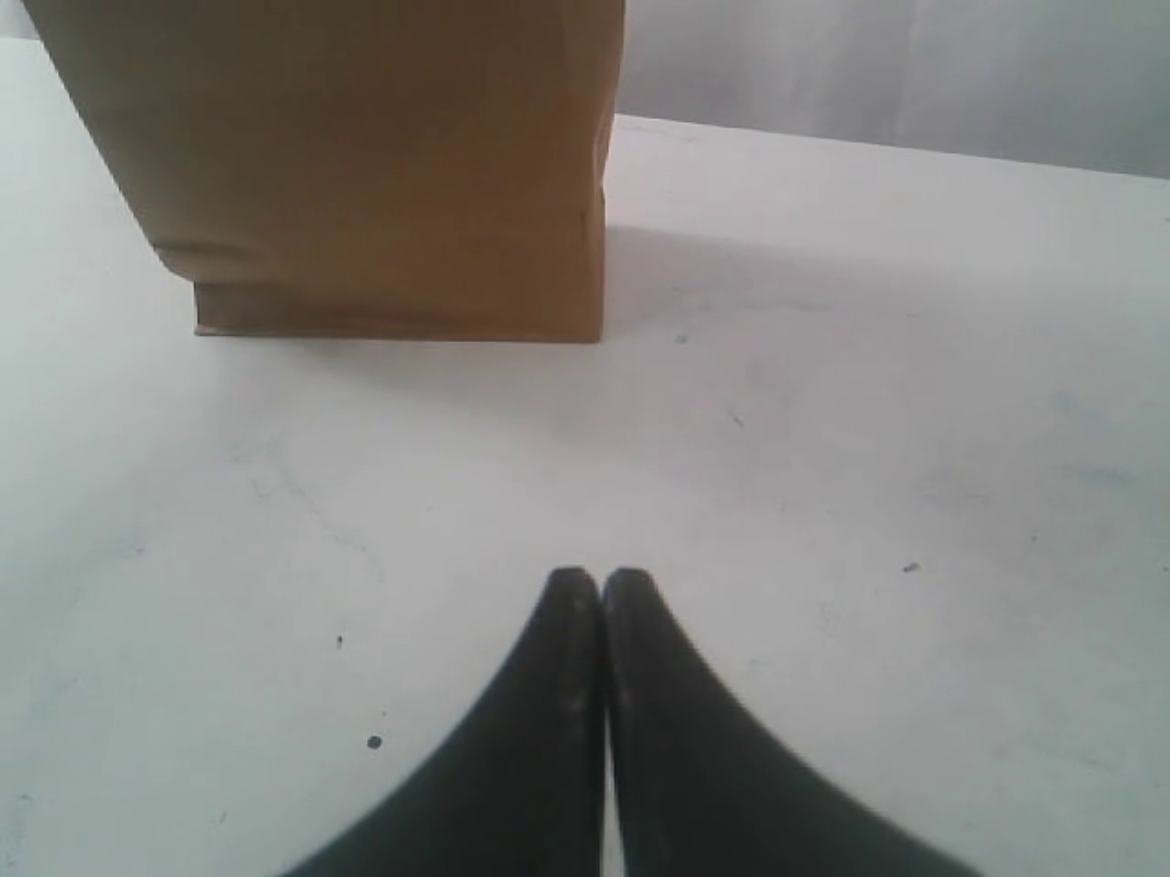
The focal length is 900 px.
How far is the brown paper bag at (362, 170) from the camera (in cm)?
41.3
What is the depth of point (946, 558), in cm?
34.4
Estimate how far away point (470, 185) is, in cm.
40.6
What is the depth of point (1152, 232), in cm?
56.2
